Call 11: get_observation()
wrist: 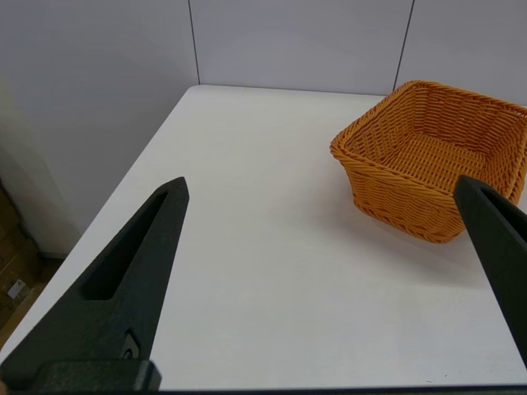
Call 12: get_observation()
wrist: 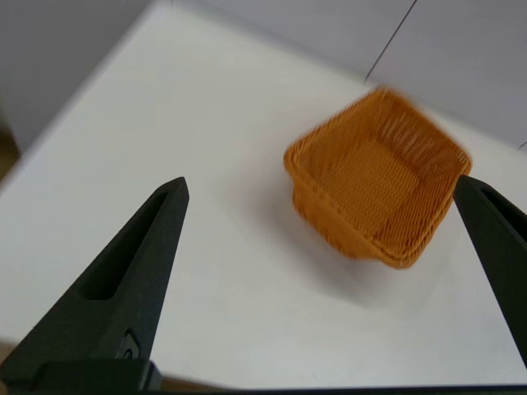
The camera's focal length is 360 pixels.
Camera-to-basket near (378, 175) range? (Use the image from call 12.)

Close to 0.558 metres.

